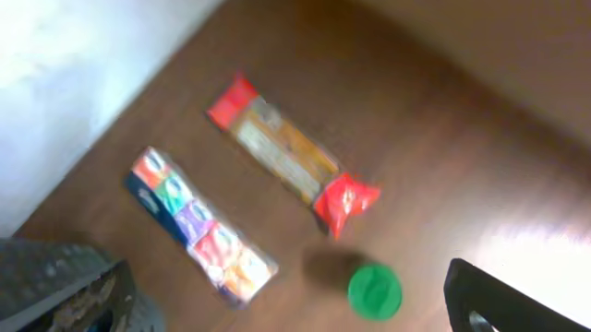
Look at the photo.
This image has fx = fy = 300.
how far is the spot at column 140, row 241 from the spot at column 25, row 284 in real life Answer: Approx. 18 centimeters.
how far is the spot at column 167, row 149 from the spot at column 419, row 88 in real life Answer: Approx. 44 centimeters.
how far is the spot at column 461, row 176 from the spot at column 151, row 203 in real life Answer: Approx. 47 centimeters.
